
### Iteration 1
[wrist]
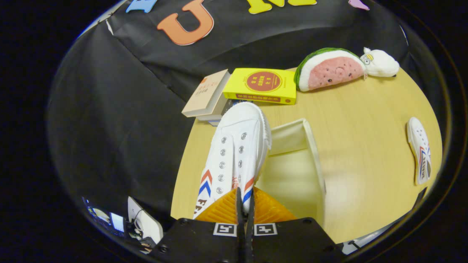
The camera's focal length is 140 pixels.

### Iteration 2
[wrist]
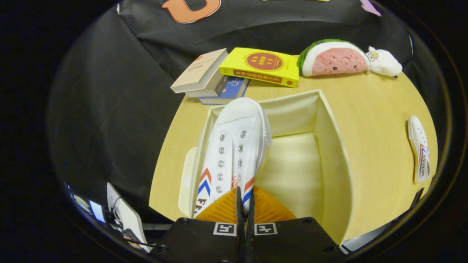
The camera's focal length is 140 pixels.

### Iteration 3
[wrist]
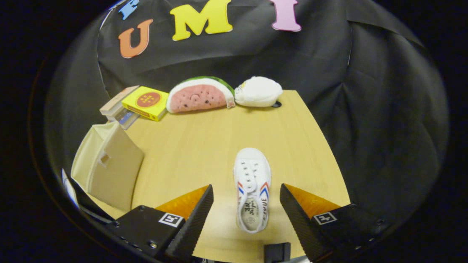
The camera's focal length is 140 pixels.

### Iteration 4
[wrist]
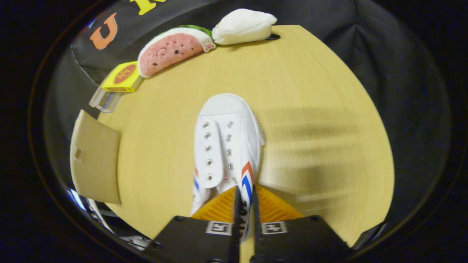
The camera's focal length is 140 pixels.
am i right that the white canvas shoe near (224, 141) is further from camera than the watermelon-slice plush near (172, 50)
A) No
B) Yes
A
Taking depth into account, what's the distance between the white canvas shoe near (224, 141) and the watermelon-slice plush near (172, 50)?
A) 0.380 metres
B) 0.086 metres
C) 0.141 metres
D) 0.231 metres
A
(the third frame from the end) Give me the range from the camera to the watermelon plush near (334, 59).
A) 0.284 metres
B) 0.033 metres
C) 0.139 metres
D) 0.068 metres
A
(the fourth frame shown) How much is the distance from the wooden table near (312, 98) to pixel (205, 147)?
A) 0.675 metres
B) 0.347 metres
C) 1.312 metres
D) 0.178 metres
D
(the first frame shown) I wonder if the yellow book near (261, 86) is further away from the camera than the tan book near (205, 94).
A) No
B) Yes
A
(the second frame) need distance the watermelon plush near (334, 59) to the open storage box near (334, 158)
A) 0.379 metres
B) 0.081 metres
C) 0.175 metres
A
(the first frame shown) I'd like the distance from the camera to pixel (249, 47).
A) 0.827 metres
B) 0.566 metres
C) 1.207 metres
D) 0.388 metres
B
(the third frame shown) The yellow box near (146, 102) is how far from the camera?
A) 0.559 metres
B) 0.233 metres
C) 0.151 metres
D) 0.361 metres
A
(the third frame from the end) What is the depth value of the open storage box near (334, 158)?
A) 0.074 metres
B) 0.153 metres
B
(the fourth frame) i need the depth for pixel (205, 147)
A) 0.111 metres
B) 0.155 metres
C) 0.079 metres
B
